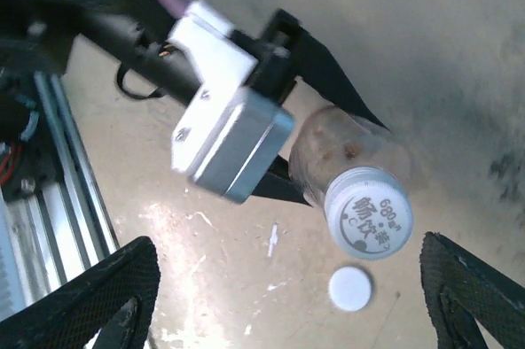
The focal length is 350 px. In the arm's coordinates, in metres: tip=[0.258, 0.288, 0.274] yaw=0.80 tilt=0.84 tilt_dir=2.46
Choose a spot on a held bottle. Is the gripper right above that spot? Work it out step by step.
Held bottle: pixel (341, 151)
Where the gripper would land: (315, 259)
Offset right in the image ≈ 0.020 m
Offset up in the image ≈ 0.050 m
Image right, in the arm's axes = (cos(yaw), sin(yaw)) = (cos(0.80), sin(0.80)) = (0.697, 0.717)
Image up, in the arm's axes = (-sin(yaw), cos(yaw)) = (-0.717, 0.697)
Move = offset right · image right + offset up · image up = 0.020 · (0.697, 0.717) + 0.050 · (-0.717, 0.697) = (-0.022, 0.049) m
Goal = tip + move = (0.258, 0.288) + (-0.022, 0.049) = (0.236, 0.337) m
Length of the move = √((-0.022)² + 0.049²) = 0.054 m
Lined up (within 0.02 m)? 0.054 ≥ 0.02, so no
